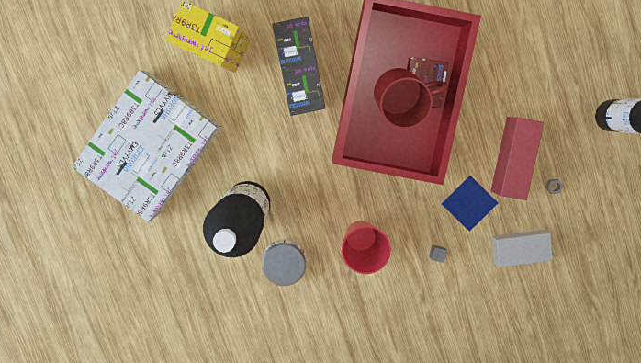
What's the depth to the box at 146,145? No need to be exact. Roughly 1022 mm.
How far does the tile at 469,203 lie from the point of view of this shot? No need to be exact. Roughly 1108 mm.
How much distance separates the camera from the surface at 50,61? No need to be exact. Roughly 1059 mm.
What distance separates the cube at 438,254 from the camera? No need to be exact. Roughly 1096 mm.
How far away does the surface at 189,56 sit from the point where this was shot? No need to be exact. Roughly 1064 mm.
